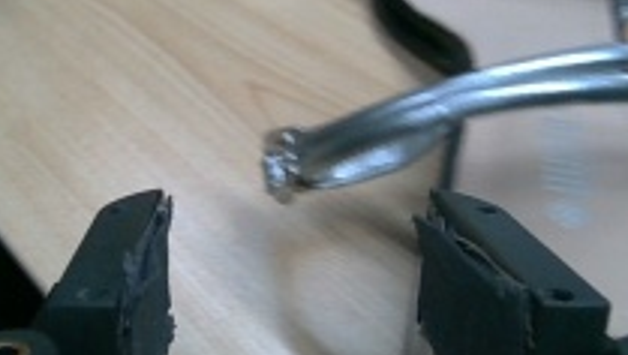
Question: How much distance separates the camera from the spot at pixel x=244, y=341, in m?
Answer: Depth: 0.173 metres.

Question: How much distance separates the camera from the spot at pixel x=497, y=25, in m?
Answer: Depth: 0.232 metres.

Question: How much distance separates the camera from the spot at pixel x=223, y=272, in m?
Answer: Depth: 0.187 metres.

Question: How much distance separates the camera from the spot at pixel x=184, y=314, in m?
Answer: Depth: 0.177 metres.

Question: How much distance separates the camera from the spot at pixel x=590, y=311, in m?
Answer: Depth: 0.072 metres.

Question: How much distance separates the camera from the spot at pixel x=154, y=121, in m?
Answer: Depth: 0.224 metres.

